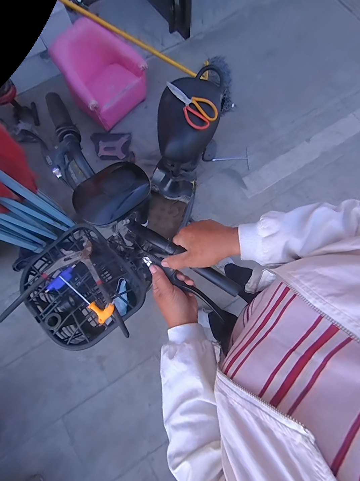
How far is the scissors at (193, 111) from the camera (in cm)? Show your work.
Edge pixels: (167, 87), (217, 109)
Real span across the line of sight ≈ 18.7 cm
Span in pixels = √((217 − 167)² + (109 − 87)²) = 55 px
Focal length ≈ 220 px
Distance from the camera = focal length × real span ÷ span in pixels = 220 × 18.7 ÷ 55 = 74.8 cm
